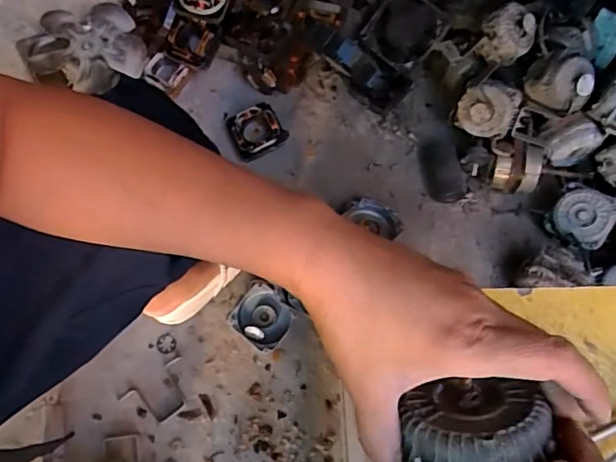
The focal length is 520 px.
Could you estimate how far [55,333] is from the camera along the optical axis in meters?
0.387

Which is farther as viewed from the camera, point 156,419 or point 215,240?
point 156,419

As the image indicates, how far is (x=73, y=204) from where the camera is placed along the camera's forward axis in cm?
28.0

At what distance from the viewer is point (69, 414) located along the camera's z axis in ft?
2.373

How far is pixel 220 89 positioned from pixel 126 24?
0.621ft

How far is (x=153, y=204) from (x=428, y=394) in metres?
0.184

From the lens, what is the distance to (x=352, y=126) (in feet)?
2.950

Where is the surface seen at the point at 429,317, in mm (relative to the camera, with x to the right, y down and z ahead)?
(57, 41, 254)

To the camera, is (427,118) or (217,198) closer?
(217,198)

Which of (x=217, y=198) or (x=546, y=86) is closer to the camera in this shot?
(x=217, y=198)

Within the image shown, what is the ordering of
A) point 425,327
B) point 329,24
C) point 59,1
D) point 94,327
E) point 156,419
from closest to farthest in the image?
point 425,327 < point 94,327 < point 156,419 < point 329,24 < point 59,1

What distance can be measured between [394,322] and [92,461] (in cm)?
62.8

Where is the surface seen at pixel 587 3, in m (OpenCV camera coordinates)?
(0.432, -0.353, 0.838)

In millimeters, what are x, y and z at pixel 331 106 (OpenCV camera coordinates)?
(39, -217, 911)

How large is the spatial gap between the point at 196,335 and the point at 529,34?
2.208 ft

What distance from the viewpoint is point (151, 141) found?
28.8cm

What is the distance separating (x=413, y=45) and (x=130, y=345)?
656 mm

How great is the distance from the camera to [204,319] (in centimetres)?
79.5

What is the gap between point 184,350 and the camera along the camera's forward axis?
30.66 inches

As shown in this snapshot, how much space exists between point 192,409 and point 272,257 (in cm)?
56.2

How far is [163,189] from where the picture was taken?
272mm

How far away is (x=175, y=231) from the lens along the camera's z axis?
0.921ft

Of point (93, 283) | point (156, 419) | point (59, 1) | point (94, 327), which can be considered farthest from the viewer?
point (59, 1)
